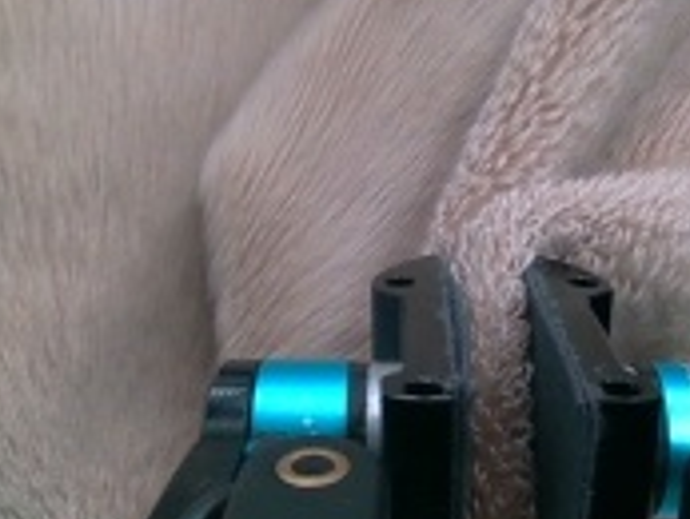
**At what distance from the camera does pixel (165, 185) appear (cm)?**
around 16.3 cm

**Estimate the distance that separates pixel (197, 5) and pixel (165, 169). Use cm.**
around 3.9 cm

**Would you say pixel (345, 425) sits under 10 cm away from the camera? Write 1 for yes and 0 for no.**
1

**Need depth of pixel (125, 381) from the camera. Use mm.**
around 143 mm

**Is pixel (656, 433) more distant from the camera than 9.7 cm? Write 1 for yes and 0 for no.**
0

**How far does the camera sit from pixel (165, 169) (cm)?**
around 16.5 cm

